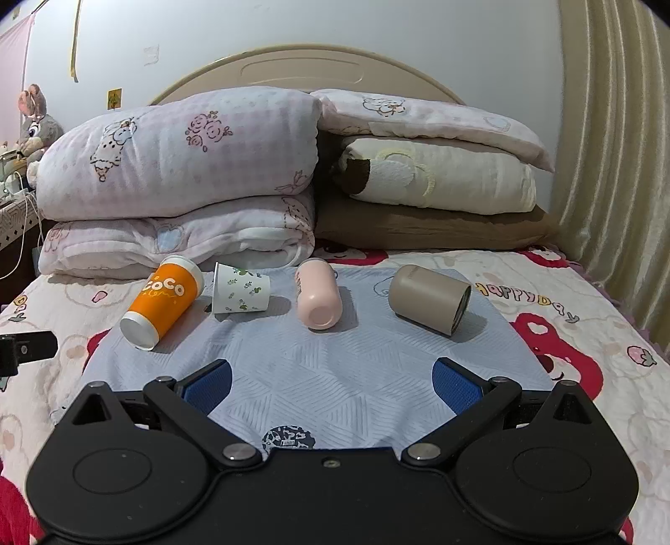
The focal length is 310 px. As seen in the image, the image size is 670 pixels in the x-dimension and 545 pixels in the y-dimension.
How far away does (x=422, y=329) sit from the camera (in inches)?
16.57

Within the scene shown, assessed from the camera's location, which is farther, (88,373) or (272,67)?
(272,67)

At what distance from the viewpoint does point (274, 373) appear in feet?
1.14

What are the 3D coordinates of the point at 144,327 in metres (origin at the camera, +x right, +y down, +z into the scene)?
(-0.234, 0.046, 0.343)

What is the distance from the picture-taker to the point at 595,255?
0.85 m

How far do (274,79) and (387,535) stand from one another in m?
1.10

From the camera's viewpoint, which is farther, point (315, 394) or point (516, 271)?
point (516, 271)

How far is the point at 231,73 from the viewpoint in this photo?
0.81 m

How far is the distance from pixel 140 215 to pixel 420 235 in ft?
1.93

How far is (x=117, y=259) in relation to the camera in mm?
511

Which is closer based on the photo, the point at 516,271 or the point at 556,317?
the point at 556,317

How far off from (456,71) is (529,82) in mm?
354

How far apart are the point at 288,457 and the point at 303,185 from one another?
0.59 m

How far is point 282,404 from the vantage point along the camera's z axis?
1.015 ft

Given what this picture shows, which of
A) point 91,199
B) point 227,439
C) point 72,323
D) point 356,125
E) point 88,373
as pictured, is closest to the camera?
point 227,439

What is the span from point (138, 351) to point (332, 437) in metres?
0.28

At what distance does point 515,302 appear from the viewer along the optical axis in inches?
20.80

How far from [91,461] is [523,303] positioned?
643 mm

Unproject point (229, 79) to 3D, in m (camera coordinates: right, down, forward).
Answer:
(-0.333, -0.704, 0.824)

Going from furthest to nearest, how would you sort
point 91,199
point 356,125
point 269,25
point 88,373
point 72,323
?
1. point 269,25
2. point 356,125
3. point 91,199
4. point 72,323
5. point 88,373

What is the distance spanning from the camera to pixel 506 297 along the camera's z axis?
541mm

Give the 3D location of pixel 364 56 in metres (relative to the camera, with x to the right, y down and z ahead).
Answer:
(0.114, -0.768, 0.808)

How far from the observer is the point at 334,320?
40.5cm
